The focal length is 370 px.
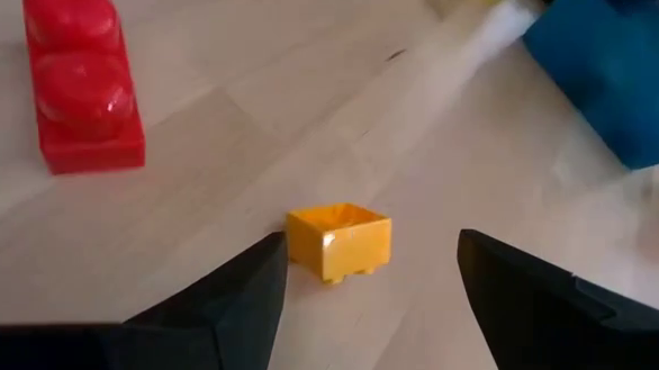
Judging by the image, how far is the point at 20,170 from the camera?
133 millimetres

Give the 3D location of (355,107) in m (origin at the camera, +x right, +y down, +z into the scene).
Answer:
(0.016, -0.048, 0.227)

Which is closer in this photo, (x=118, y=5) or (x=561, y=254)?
(x=118, y=5)

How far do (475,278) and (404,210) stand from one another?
0.114 meters

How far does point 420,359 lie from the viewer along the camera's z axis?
17.2 cm

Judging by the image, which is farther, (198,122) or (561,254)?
(561,254)

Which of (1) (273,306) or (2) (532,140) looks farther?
(2) (532,140)

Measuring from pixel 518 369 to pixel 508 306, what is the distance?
1.3 centimetres

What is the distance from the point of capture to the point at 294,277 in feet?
0.531

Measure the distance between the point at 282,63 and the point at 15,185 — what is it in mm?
140

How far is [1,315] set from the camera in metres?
0.114

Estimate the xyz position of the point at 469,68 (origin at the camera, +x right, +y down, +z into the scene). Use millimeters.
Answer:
(120, -100, 312)

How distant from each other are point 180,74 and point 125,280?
102 millimetres

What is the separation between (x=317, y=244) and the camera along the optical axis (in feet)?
0.447

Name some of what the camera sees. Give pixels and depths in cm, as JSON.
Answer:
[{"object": "red two-stud block", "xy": [81, 82], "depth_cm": 11.9}, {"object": "small orange block", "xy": [337, 241], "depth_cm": 13.7}]

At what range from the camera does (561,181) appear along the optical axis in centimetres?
30.1

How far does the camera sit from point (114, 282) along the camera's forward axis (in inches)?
5.13

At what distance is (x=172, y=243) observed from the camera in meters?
0.145
